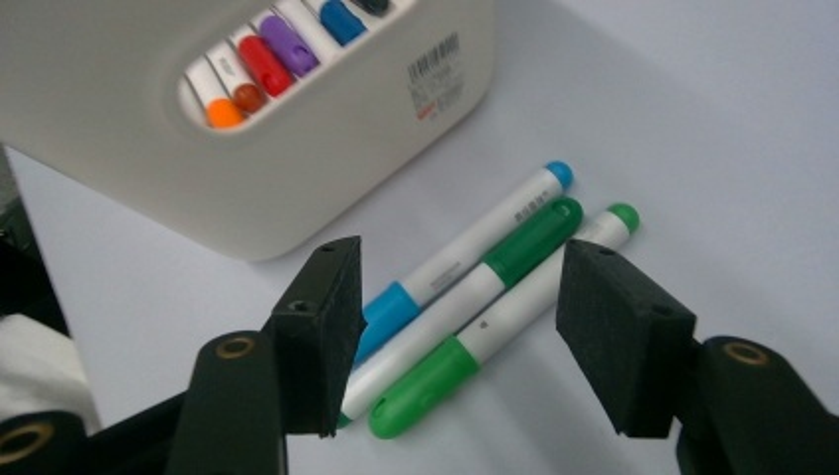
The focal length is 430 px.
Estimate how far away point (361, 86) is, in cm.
15.0
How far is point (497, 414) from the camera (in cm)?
16.6
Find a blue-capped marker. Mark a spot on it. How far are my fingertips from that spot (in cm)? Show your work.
Where the fingertips would meet: pixel (453, 263), depth ≈ 11.2 cm
Blue-capped marker: pixel (408, 293), depth ≈ 17.9 cm
Forward = object depth - fingertip depth = 17.9 - 11.2 = 6.7 cm
Right of the fingertips ≈ -1.3 cm
Down from the fingertips ≈ 1.7 cm
Straight-line distance = sqrt(forward^2 + right^2 + down^2) = sqrt(6.7^2 + (-1.3)^2 + 1.7^2) = 7.0 cm
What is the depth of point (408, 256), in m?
0.200
